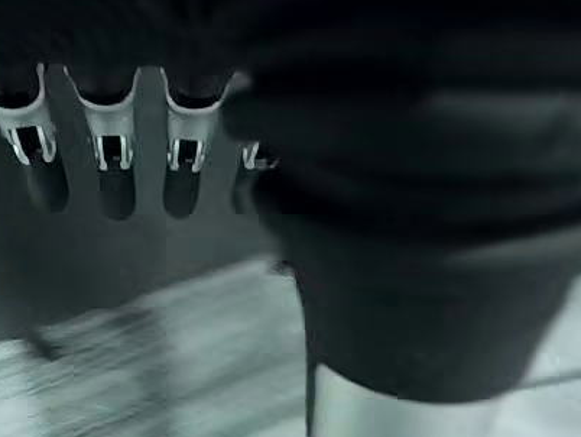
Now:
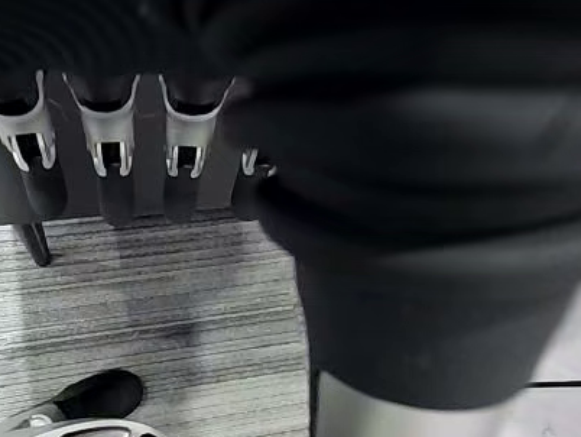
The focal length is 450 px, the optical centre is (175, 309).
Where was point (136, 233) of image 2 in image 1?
[132, 308]
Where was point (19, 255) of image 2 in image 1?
[26, 355]
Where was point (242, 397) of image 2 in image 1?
out of view
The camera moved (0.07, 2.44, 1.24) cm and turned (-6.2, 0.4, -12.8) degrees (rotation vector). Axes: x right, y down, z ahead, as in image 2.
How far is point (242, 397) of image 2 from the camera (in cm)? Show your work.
In image 1: out of view, so can't triangulate
Depth ≈ 65.5 cm
